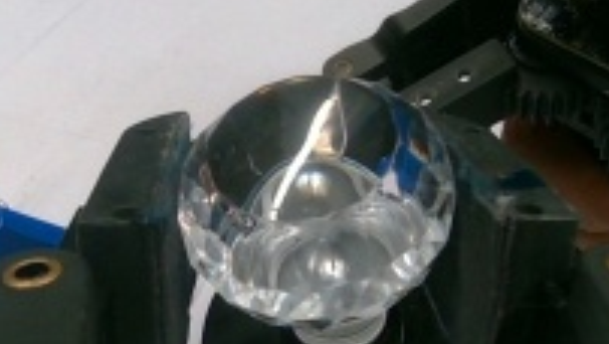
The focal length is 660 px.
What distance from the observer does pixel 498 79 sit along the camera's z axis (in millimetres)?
157

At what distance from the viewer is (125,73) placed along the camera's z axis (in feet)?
1.180

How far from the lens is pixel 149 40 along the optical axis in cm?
38.4

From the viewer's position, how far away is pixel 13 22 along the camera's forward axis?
393 mm

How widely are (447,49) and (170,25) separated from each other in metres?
0.262

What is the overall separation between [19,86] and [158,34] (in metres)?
0.086

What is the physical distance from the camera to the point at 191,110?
33.8 centimetres

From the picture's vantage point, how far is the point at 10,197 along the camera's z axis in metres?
0.287

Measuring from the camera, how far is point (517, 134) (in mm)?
180

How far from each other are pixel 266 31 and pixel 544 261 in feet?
1.100

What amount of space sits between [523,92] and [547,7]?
19 mm

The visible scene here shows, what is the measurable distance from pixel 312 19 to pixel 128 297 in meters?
0.345

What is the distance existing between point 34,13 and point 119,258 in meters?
0.372

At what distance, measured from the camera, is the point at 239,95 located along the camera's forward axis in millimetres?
349

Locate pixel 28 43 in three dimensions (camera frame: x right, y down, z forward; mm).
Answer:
(-161, -74, 378)

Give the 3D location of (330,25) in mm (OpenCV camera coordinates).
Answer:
(15, -87, 402)

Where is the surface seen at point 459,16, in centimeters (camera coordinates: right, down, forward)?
(3.8, -3.8, 16.6)

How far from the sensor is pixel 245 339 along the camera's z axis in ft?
0.353
